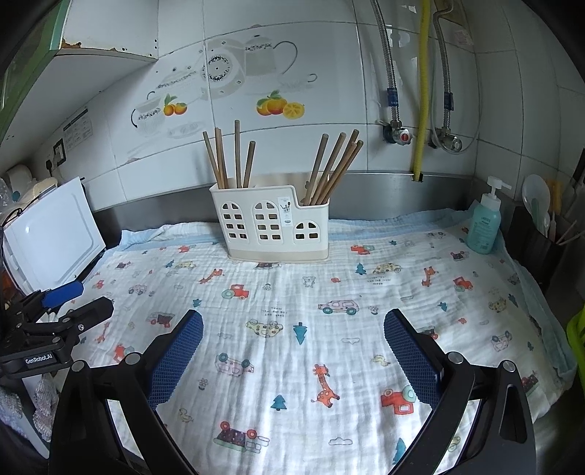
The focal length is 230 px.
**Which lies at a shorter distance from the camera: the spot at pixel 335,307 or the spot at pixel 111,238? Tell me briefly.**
The spot at pixel 335,307 is in front.

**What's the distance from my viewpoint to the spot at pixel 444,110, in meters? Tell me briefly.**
Around 0.334 metres.

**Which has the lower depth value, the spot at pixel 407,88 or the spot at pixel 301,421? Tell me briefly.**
the spot at pixel 301,421

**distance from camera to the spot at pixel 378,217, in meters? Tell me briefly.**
Looks like 0.501 metres.

